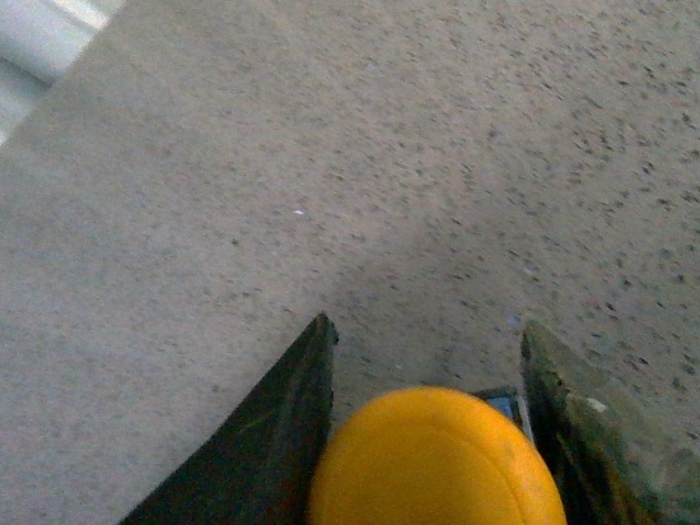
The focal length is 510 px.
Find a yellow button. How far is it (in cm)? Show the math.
Location: (435, 459)
Endpoints: (321, 455), (540, 455)
Size in pixels = 540 − 321 = 219 px
True size ≈ 3.1 cm
Depth = focal length × true size ÷ size in pixels = 510 × 3.1 ÷ 219 = 7.2 cm
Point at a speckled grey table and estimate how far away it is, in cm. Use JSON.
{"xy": [505, 105], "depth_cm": 18.5}
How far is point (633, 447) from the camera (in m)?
0.063
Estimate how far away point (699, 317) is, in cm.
12.8
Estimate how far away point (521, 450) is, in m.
0.067
